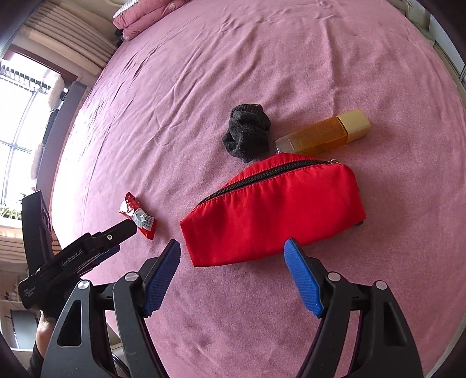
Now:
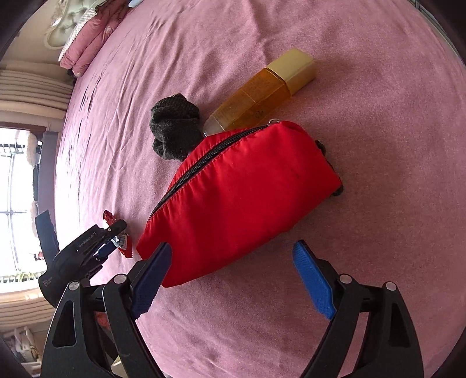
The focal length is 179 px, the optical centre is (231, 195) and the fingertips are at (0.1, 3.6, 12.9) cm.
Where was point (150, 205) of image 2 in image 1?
[194, 189]
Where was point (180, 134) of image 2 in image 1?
[256, 141]
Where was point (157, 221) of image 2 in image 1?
[215, 205]
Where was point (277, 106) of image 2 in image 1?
[333, 148]
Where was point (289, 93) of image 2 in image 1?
[345, 142]
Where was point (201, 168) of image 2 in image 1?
[274, 176]
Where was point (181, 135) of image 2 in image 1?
[256, 142]
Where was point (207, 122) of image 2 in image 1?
[280, 140]
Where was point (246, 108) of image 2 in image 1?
[316, 142]
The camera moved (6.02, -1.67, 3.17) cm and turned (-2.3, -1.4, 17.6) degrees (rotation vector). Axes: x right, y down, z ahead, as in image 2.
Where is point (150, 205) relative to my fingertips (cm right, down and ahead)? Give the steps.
In image 1: (194, 189)
Lens distortion: too large to triangulate
Estimated depth ≈ 22.6 cm
Right of the camera ≈ -11.1 cm
Down from the camera ≈ 1.4 cm
Offset = (right, down, depth) - fingertips = (-11.1, 1.4, 22.6) - (0.1, 3.6, 12.9) = (-11.2, -2.2, 9.7) cm
If I closed now, would that point be between the fingertips? no
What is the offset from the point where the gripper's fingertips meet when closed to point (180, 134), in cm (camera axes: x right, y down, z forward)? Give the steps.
In image 1: (256, 141)
Lens distortion: small
Corrected for the turn = (256, 141) rotated by (2.3, 1.4, -17.6) degrees = (242, 127)
Shift in x = 242 - 180 = 62 px
Pixels from centre = 242 - 231 = 11 px
Depth = (focal length · move right - pixels from centre · move ahead) / shift = (179 · 6.02 - 11 · 3.17) / 62 = (1077.58 - 34.87) / 62 = 1042.71 / 62 = 16.8 cm
Right of the camera ≈ -5.2 cm
Down from the camera ≈ -6.2 cm
Offset = (right, down, depth) - fingertips = (-5.2, -6.2, 16.8) - (0.1, 3.6, 12.9) = (-5.3, -9.8, 3.9) cm
If I closed now, would that point be between the fingertips? no
